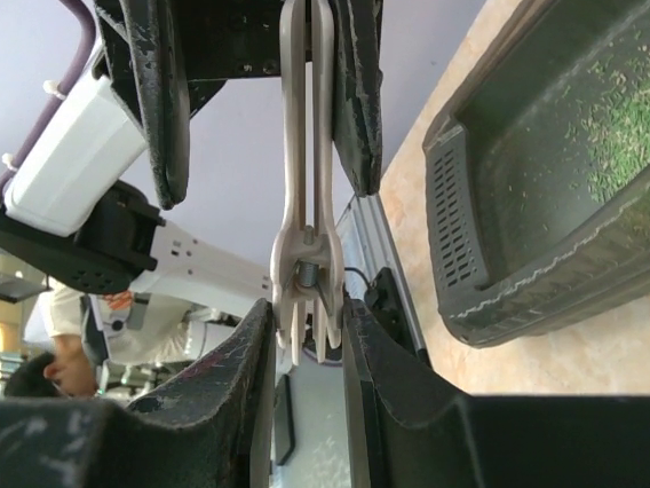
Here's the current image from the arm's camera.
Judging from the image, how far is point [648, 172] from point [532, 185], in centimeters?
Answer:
22.7
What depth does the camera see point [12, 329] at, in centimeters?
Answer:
395.6
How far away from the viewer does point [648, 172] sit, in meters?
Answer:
0.250
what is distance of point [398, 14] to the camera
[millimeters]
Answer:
676
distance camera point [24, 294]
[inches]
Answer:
30.5
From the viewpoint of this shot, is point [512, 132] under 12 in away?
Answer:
no
